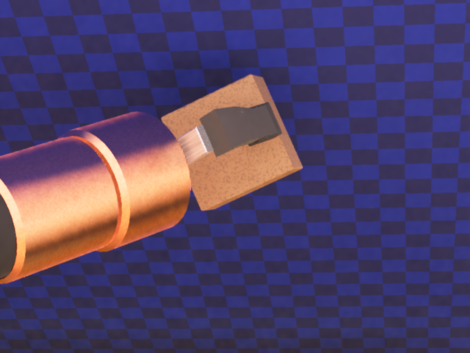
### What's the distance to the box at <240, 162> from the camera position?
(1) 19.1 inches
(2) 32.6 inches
(2) 32.6 inches

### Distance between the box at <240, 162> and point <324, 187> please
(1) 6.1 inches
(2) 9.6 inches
(1) 6.1 inches

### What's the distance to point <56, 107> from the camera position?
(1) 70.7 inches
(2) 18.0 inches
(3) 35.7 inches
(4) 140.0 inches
(3) 35.7 inches

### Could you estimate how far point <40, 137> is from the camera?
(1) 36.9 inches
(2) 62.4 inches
(1) 36.9 inches

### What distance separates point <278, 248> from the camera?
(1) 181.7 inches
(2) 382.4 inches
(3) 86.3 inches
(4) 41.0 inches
(4) 41.0 inches

